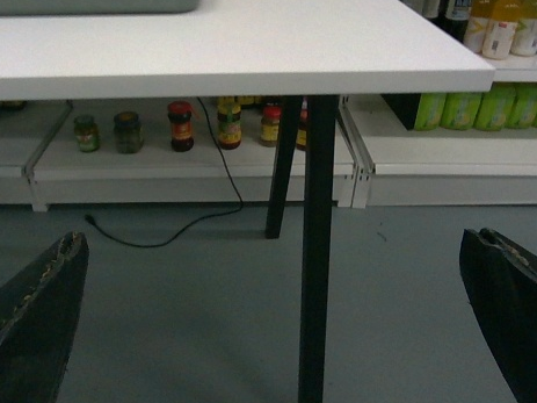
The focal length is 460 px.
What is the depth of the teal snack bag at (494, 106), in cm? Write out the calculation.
Real size ≈ 9.0 cm
Opposite edges: (481, 103), (509, 111)
Apparent size = √((509 - 481)² + (111 - 103)²) = 29 px
Depth = focal length · real size / apparent size = 460 · 9.0 / 29 = 142.8 cm
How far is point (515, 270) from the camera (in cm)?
8.3
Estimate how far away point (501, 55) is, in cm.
124.4
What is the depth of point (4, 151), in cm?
133.7
